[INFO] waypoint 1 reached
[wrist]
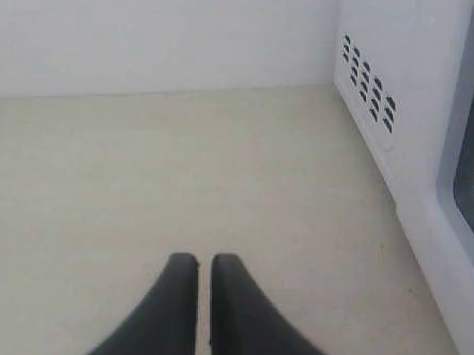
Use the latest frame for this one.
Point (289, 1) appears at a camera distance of 59.1cm.
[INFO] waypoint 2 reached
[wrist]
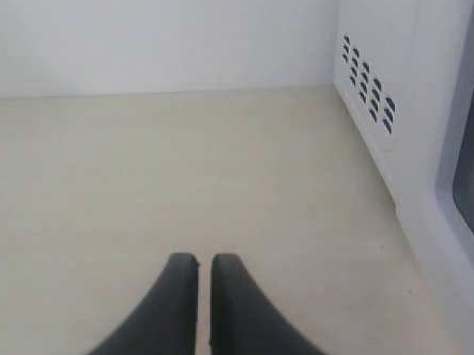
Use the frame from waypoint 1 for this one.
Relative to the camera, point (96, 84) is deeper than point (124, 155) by 10.3cm.
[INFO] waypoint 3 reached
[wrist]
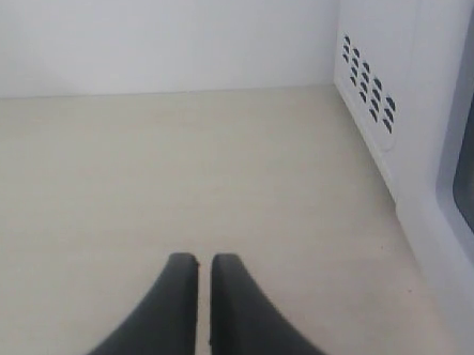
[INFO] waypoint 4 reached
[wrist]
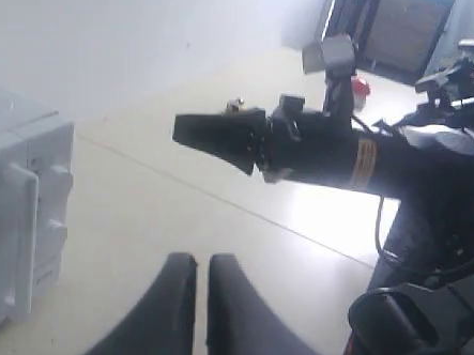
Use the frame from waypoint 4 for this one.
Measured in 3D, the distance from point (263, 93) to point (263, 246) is 77.8cm.
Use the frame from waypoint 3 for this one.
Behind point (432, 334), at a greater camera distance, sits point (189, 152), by 20.1cm.
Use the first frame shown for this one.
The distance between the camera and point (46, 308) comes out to 37.0cm.
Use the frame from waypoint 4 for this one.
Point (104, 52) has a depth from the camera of 103.6cm.
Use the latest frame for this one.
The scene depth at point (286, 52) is 208.4cm.
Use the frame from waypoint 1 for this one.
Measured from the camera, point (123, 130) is 59.2cm away.
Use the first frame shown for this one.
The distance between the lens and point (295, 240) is 42.6cm.
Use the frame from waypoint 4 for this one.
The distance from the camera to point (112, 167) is 106.2cm.
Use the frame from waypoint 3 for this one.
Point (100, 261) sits 41.0cm from the camera.
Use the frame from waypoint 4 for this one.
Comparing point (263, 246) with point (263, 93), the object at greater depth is point (263, 93).
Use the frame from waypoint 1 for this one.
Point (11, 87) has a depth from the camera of 64.8cm.
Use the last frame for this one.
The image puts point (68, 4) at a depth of 88.2cm.
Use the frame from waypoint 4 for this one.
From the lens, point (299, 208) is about 109.9cm away.
